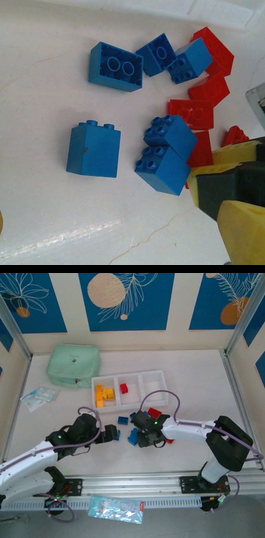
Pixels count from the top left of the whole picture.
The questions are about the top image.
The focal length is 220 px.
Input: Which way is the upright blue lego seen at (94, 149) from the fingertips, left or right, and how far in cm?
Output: Approximately 1cm to the left.
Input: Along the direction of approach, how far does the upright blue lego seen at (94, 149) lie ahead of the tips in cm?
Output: Close to 7cm.
